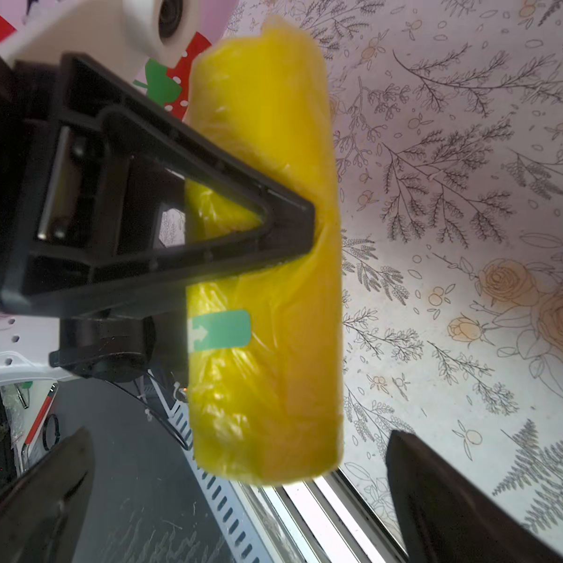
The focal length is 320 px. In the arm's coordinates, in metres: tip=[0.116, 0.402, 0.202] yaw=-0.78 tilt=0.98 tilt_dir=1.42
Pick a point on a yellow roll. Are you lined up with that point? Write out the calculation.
Yellow roll: pixel (265, 388)
Going straight down, the gripper lands at: (240, 455)
Offset right in the picture ≈ 0.009 m
Offset up in the picture ≈ 0.018 m
Picture right, in the arm's axes = (cos(yaw), sin(yaw)) = (cos(-0.78), sin(-0.78)) = (0.711, -0.703)
Picture up, in the arm's axes = (-sin(yaw), cos(yaw)) = (0.703, 0.711)
Move = offset right * picture right + offset up * picture up = 0.009 * (0.711, -0.703) + 0.018 * (0.703, 0.711) = (0.019, 0.006) m
Goal = tip + move = (0.116, 0.402) + (0.019, 0.006) = (0.135, 0.408) m
Length of the move = sqrt(0.019^2 + 0.006^2) = 0.01992 m
Lined up (within 0.02 m)? 0.01992 < 0.02, so yes
